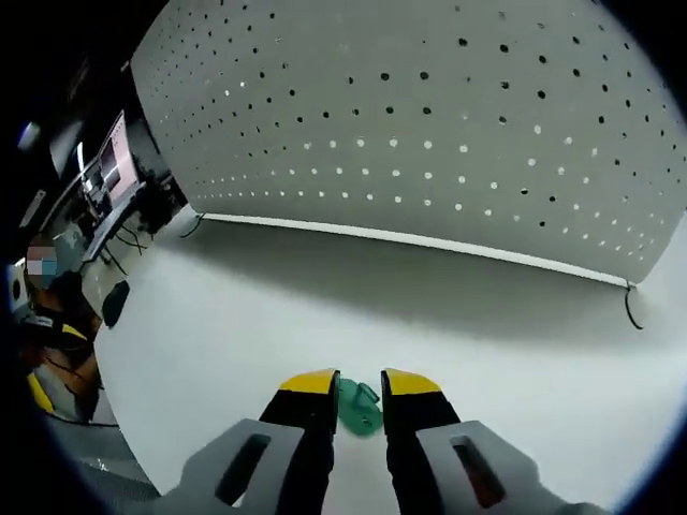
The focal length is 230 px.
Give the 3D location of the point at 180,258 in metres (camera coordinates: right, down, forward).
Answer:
(-0.288, -0.009, 0.289)

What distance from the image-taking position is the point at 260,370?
157mm

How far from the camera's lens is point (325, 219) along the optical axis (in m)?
0.240

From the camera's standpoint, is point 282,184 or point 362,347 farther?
point 282,184

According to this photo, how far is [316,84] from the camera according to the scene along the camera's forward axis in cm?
12.7

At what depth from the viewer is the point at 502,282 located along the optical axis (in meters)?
0.171

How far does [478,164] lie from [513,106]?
0.174 ft

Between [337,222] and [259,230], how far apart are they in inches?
4.78

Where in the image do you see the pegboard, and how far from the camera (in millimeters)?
[429, 129], 130 millimeters

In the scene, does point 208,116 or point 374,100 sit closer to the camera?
point 374,100

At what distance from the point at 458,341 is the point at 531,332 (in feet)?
0.216

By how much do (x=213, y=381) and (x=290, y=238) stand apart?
0.179 metres

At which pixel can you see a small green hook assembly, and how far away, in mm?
(360, 410), 126 mm

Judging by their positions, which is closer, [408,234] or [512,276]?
[512,276]

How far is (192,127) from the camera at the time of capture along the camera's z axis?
190 mm

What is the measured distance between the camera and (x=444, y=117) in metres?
0.119

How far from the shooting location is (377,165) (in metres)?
0.169

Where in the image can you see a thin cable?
(627,303)

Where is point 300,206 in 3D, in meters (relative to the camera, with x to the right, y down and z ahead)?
(-0.063, -0.063, 0.239)

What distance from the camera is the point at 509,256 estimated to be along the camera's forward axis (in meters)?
0.183
